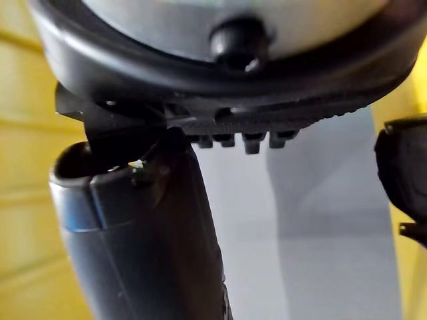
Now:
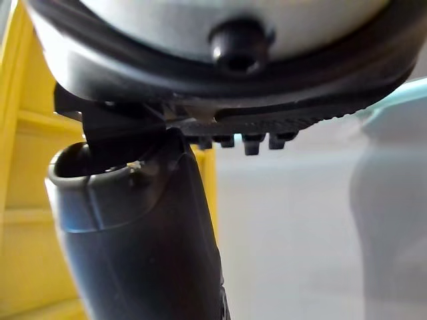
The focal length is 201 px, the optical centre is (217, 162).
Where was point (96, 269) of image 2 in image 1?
moved
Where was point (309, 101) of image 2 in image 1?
on the gripper
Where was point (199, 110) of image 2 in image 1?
on the gripper
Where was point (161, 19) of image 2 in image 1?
moved
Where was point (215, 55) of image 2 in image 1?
moved
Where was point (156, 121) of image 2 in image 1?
on the gripper
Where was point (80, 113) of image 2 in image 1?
on the gripper
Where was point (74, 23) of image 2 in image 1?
on the gripper
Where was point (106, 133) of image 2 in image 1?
on the gripper
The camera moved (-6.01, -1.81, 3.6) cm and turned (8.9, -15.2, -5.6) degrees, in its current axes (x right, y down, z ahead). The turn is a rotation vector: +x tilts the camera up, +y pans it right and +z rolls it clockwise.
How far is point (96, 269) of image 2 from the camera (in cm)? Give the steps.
Match in image 1: it moved, so can't triangulate
Depth by eye ~ 5.8 cm
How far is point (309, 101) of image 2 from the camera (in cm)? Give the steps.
Match in image 1: it moves with the camera, so can't triangulate
Depth by eye ~ 6.5 cm
